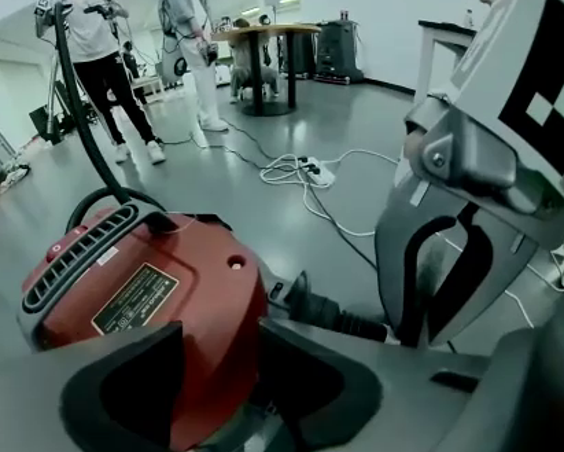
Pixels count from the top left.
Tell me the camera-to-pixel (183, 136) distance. Approx. 1.56 meters.
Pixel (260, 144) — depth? Approx. 1.37 meters.
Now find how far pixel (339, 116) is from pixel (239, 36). Approx. 1.13 meters.
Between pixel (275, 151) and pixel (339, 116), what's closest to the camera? Pixel (275, 151).
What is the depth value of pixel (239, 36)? Approx. 1.34 meters.
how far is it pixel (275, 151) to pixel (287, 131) Approx. 0.38 meters.
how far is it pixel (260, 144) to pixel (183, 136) Approx. 0.76 meters.
